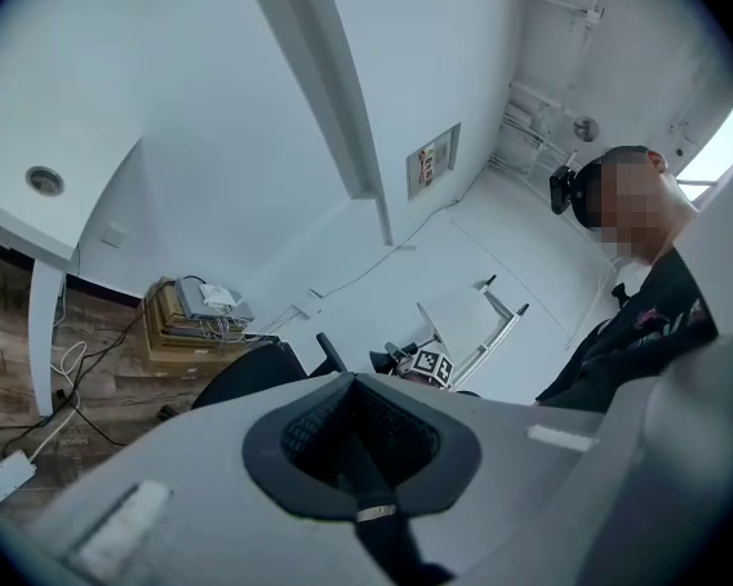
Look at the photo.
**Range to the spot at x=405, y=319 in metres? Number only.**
1.64

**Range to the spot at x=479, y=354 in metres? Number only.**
1.36

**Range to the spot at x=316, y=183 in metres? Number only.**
0.89

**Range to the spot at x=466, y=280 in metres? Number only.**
1.65

